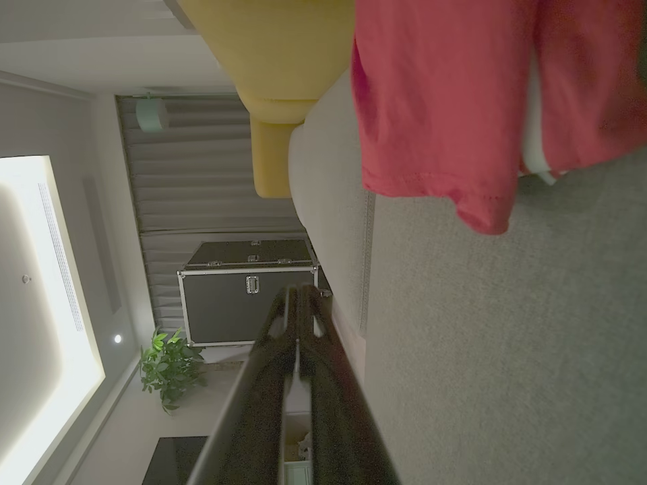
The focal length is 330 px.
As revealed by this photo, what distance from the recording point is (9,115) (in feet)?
7.097

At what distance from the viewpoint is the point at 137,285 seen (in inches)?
146.54

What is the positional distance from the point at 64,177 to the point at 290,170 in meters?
2.054

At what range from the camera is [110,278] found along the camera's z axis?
345.9 cm

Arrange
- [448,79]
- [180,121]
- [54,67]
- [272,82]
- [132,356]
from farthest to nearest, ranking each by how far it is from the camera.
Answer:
[132,356]
[180,121]
[54,67]
[272,82]
[448,79]

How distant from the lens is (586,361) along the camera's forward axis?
0.127 metres

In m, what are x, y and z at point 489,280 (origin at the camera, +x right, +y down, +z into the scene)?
(0.086, 0.020, 0.178)

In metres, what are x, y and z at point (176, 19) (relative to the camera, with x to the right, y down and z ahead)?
(-0.636, -0.965, 1.437)

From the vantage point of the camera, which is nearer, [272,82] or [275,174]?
[272,82]

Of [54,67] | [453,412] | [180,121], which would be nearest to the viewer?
[453,412]

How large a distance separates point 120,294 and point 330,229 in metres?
3.834

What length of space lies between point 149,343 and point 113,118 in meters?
2.636

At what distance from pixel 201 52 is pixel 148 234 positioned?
7.898 ft

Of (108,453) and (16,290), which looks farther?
(108,453)

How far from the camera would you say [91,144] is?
3.187m

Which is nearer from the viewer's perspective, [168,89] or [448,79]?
[448,79]

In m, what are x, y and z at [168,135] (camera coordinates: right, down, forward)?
(-1.597, -1.104, 3.387)

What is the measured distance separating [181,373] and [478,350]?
11.903 feet

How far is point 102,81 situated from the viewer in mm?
2520

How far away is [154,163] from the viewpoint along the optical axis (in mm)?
3442

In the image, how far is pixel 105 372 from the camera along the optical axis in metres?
3.200

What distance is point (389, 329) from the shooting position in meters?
0.322

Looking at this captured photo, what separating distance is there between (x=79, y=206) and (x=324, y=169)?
316.7 cm
